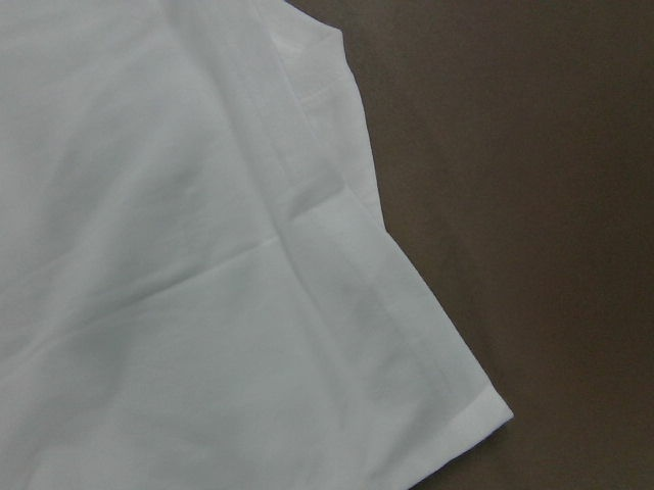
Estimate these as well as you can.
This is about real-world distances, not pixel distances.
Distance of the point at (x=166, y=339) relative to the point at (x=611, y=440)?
20.0cm

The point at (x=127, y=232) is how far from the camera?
22.1cm

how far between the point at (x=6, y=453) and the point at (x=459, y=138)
25.1cm

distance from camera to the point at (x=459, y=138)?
22.3cm

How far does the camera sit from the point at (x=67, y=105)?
22.9cm

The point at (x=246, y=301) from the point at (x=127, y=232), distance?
6.5cm

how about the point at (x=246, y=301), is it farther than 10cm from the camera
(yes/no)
yes

